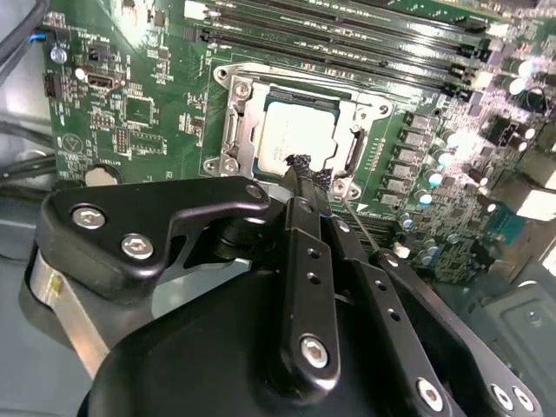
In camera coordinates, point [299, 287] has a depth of 8 centimetres.
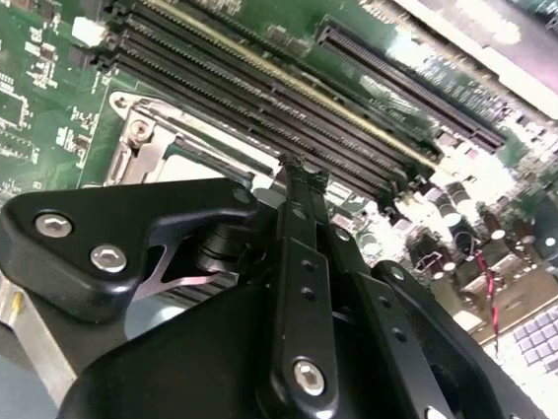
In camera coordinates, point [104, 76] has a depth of 16 centimetres.
